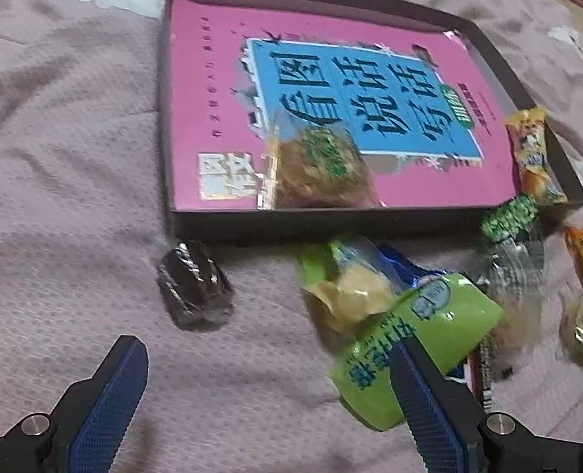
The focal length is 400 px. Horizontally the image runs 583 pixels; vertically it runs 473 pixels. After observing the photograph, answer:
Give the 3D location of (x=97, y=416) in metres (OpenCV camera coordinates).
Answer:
(-0.042, 0.040, 0.075)

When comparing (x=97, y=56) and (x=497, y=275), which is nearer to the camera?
(x=497, y=275)

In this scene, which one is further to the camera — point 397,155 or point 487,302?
point 397,155

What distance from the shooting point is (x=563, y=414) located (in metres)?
0.188

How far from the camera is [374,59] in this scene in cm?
30.5

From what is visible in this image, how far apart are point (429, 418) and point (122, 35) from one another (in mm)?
279

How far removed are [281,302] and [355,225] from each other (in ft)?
0.174

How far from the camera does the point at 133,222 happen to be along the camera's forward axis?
0.591 feet

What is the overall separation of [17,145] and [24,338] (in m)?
0.114

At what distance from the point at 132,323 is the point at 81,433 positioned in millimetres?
93

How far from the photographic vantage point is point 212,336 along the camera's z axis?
168 mm

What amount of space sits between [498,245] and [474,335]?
0.074 metres

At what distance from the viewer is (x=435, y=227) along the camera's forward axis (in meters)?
0.217

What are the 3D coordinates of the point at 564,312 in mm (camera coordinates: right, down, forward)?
(192, 53, 233)

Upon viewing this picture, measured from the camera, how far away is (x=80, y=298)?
0.156 m

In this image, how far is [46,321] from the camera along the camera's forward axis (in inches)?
5.73

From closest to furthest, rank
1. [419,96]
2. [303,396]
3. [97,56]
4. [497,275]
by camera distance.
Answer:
[303,396] < [497,275] < [97,56] < [419,96]

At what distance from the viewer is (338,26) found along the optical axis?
0.319m

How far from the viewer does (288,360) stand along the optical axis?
0.175 meters

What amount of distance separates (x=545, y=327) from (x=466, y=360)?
0.105m

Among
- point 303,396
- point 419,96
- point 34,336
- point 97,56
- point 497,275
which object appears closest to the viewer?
point 34,336

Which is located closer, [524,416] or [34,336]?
[34,336]

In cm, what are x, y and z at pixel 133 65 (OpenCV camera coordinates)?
(-10.1, -11.1, 23.1)
